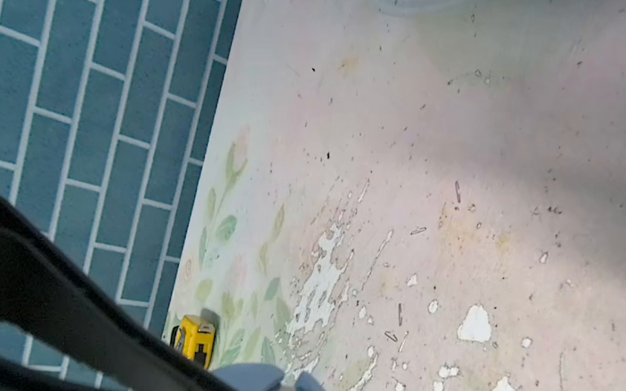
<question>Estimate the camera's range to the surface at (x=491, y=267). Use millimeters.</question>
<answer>It's 230 mm away.</answer>
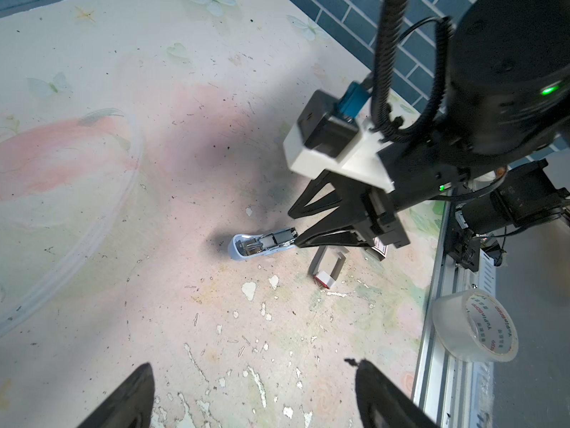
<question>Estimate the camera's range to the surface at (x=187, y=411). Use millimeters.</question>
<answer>It's 205 mm away.</answer>
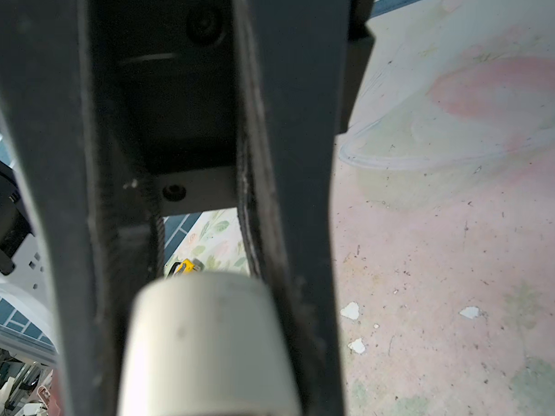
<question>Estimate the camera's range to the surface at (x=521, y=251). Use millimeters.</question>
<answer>It's 276 mm away.</answer>
